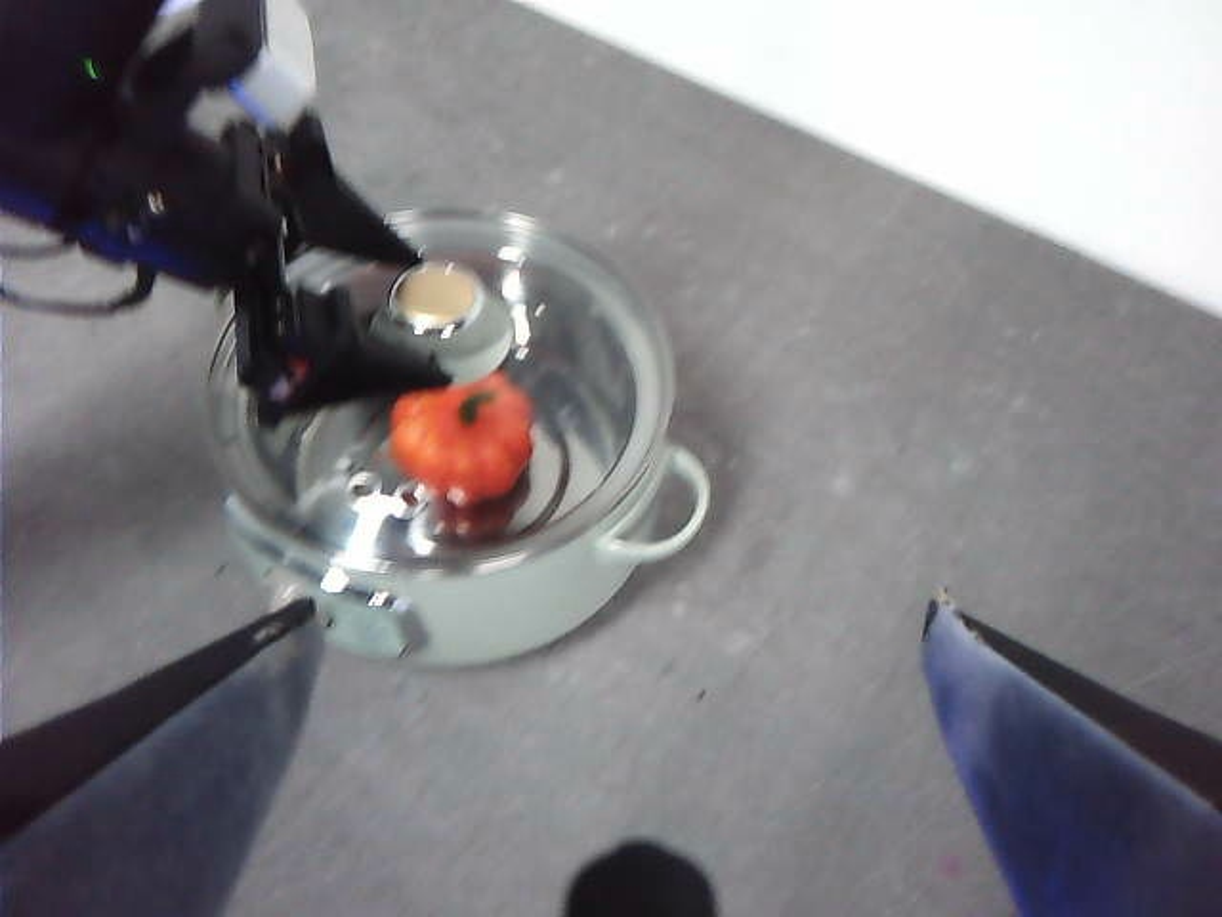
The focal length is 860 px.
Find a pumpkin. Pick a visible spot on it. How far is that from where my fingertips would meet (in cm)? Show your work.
Where the fingertips would meet: at (625, 621), depth ≈ 13.4 cm
Pumpkin: at (463, 436), depth ≈ 46.8 cm
Ahead = object depth − fingertip depth = 46.8 − 13.4 = 33.4 cm
Right of the fingertips ≈ -8.9 cm
Down from the fingertips ≈ -3.6 cm
Straight-line distance = √(ahead² + right² + down²) = √(33.4² + (-8.9)² + (-3.6)²) = 34.8 cm
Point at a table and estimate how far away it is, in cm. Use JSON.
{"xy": [862, 572], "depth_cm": 56.0}
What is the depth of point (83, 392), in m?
0.590
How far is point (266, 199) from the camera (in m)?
0.373
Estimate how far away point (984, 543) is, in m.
0.578
